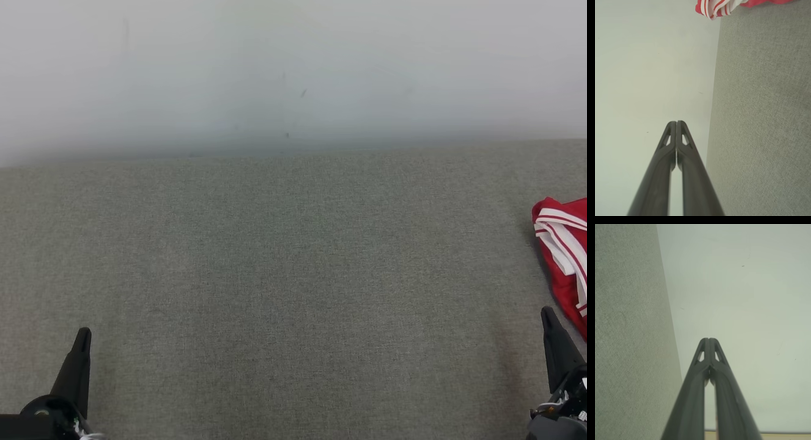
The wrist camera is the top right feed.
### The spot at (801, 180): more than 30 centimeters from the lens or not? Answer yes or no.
No.

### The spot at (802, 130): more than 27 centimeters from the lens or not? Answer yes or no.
No.

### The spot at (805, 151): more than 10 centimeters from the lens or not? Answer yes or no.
Yes.

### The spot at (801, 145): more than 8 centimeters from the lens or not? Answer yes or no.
Yes.

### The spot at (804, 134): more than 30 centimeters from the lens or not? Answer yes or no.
No.

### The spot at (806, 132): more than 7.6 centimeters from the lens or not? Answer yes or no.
Yes.

